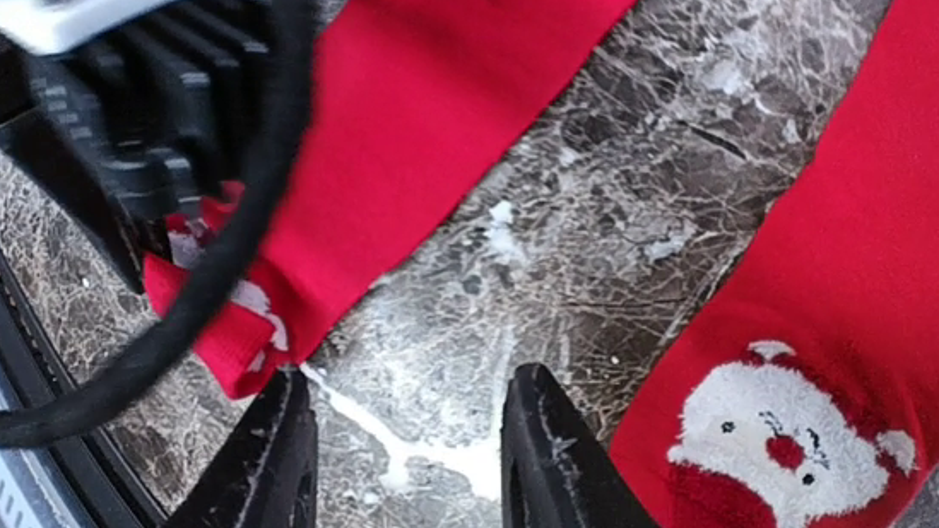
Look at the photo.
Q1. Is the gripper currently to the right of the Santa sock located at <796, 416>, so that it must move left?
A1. no

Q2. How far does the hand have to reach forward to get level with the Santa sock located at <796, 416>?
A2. about 19 millimeters

